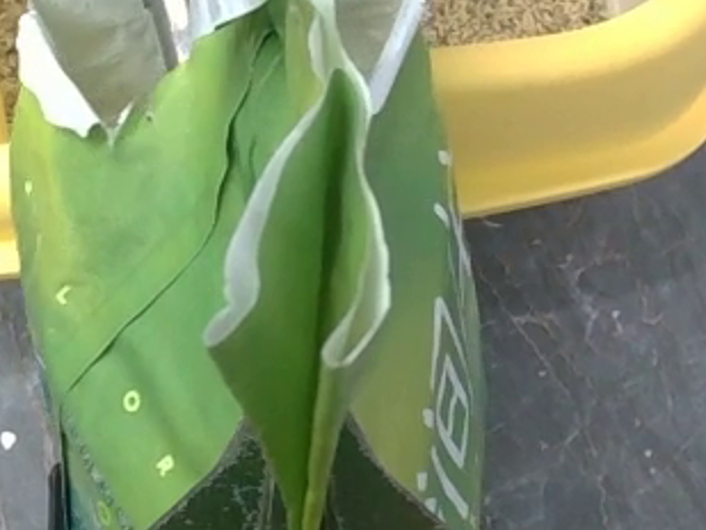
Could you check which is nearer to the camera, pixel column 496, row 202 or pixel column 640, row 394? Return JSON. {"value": "pixel column 496, row 202"}
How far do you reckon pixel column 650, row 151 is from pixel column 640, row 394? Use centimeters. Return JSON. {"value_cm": 12.0}
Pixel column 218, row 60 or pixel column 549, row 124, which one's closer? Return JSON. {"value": "pixel column 218, row 60"}
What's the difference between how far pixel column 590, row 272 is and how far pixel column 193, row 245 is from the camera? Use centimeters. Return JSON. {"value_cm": 26.2}
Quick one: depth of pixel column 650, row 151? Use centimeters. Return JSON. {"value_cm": 35.9}
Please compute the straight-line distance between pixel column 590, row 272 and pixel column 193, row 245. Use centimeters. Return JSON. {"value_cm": 29.4}
